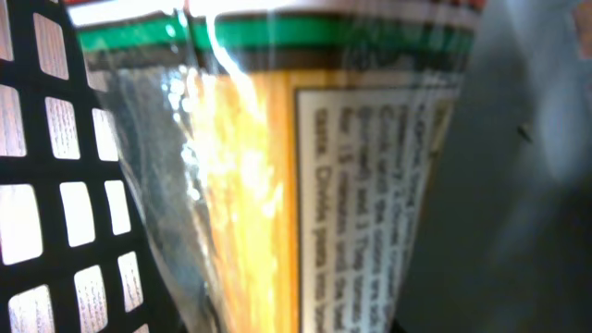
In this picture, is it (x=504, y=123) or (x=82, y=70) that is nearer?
(x=82, y=70)

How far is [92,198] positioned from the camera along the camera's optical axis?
0.135 meters

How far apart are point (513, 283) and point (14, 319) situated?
0.772ft

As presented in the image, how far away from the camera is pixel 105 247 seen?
13.7cm

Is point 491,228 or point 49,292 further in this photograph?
point 491,228

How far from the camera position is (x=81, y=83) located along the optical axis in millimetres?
141

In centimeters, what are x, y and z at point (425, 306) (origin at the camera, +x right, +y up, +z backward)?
(8.0, -8.5, -18.0)

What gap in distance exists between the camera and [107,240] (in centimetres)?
13.7

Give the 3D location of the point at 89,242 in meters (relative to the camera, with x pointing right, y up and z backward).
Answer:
(-0.089, -0.034, -0.129)

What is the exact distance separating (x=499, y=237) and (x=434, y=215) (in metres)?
0.039

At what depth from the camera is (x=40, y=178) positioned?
0.114m

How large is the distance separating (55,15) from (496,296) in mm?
272

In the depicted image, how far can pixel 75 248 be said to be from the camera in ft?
0.403

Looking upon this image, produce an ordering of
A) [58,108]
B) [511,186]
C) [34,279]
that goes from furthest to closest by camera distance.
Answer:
[511,186], [58,108], [34,279]

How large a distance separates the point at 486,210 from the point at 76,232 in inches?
8.43

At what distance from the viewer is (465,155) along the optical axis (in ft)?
0.600

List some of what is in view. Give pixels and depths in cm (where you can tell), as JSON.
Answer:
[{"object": "pasta packet", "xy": [277, 185]}, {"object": "container wall", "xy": [27, 185], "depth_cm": 10.9}]

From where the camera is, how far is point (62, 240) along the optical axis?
0.387 feet
